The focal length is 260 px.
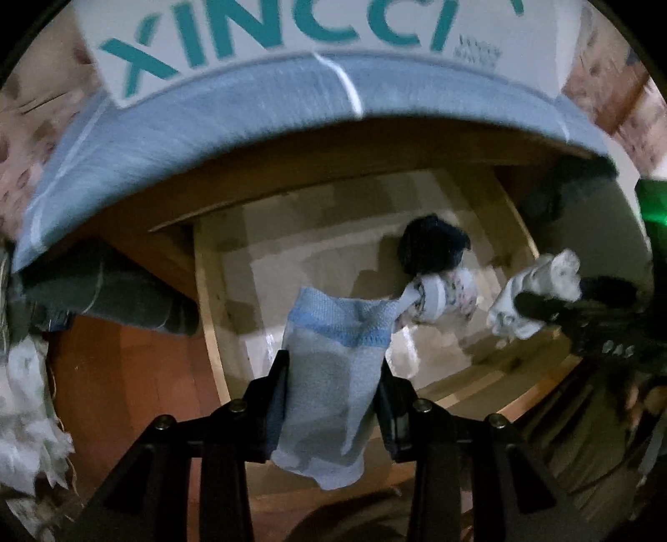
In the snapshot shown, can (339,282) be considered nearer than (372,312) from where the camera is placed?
No

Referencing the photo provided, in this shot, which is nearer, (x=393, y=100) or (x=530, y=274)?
(x=393, y=100)

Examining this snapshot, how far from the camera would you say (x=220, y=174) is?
0.12 metres

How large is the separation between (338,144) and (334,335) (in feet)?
0.32

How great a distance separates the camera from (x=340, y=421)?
0.10 metres

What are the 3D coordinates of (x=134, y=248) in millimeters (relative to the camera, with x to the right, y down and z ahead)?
(-139, -28, 144)

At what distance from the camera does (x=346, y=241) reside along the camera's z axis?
0.958 feet

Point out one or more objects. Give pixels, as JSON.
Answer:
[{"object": "shoebox", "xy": [299, 26]}]

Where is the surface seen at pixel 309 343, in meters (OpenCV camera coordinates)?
(-0.008, 0.025, 0.110)

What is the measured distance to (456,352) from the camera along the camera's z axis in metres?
0.26

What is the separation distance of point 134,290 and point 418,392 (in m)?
0.29

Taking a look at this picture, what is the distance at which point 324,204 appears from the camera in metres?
0.30

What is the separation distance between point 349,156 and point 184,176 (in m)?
0.09

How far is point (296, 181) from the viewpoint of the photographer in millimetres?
143

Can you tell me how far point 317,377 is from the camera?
0.10 m

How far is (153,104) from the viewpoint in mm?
57

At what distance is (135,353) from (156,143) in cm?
62.8

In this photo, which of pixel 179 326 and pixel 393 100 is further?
pixel 179 326
